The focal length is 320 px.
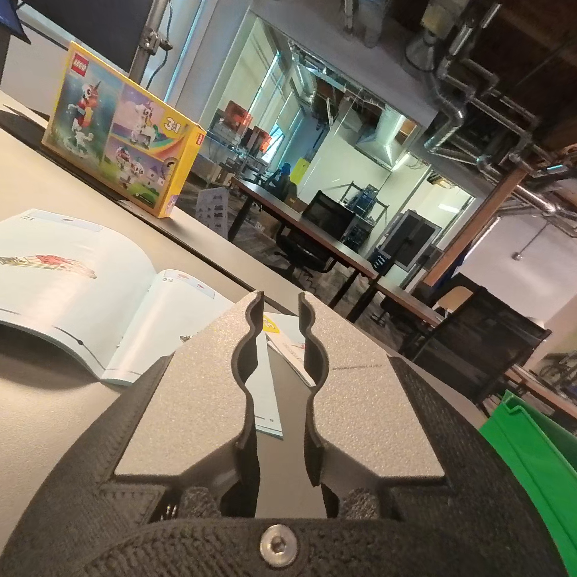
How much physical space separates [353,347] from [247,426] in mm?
42

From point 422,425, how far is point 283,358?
26.5 cm

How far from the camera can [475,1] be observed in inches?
129.63

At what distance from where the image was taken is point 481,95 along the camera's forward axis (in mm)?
4178

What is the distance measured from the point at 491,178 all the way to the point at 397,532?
581.4 centimetres

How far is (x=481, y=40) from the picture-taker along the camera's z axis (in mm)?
3860

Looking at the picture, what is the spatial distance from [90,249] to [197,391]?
0.767 feet

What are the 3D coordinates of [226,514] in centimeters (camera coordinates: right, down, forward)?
(-3.2, 11.5, 14.8)

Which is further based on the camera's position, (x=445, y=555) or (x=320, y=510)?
(x=320, y=510)

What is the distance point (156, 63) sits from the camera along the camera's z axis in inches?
173.23

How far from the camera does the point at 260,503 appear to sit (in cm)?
16.5

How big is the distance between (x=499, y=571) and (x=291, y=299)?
47.8cm

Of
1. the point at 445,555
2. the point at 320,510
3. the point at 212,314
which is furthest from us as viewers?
the point at 212,314

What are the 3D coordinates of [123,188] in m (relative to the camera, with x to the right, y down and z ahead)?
(-0.246, -0.142, 0.491)

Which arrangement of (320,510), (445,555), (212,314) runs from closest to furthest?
1. (445,555)
2. (320,510)
3. (212,314)

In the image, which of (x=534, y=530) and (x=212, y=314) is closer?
(x=534, y=530)

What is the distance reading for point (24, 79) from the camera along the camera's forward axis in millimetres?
2913

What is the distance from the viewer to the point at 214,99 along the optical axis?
5.083 metres

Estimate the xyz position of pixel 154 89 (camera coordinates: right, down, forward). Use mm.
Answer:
(-1803, -2584, 4584)

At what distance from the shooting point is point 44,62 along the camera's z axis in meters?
2.994

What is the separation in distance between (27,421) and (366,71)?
5402 millimetres

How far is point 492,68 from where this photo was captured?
13.404 ft

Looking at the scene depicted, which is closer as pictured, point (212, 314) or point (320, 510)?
point (320, 510)
